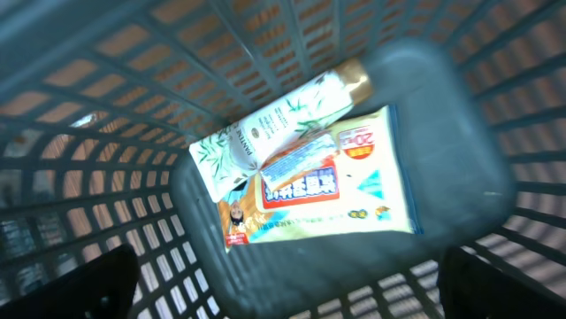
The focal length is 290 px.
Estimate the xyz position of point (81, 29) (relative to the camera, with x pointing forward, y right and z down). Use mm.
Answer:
(137, -98, -63)

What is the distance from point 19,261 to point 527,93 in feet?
1.296

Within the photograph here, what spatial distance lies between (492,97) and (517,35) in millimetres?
70

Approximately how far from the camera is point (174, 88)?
0.219 m

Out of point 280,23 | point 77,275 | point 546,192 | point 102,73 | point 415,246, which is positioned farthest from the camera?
point 415,246

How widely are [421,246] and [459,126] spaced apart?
0.141 m

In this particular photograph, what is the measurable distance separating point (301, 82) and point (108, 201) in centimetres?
22.5

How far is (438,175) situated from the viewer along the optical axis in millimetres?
321

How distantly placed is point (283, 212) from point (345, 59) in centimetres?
17.4

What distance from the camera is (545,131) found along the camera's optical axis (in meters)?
0.232

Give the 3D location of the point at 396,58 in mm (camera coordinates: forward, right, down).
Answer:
(326, 128, -115)

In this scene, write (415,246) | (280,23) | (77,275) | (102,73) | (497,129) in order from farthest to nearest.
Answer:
(415,246)
(497,129)
(280,23)
(102,73)
(77,275)

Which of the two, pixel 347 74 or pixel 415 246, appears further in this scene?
pixel 415 246

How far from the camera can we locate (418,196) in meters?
0.324

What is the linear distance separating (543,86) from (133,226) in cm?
37.2

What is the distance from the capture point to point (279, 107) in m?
0.306

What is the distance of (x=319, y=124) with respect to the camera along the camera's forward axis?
305 mm

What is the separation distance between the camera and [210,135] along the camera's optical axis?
0.343 metres

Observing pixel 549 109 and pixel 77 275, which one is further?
pixel 549 109

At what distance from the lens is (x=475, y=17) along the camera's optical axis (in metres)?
0.244

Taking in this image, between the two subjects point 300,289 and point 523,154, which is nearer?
point 523,154

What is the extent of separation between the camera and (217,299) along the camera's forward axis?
345 millimetres

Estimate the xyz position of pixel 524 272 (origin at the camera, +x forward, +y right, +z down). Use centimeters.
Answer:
(23.0, 19.4, 9.0)
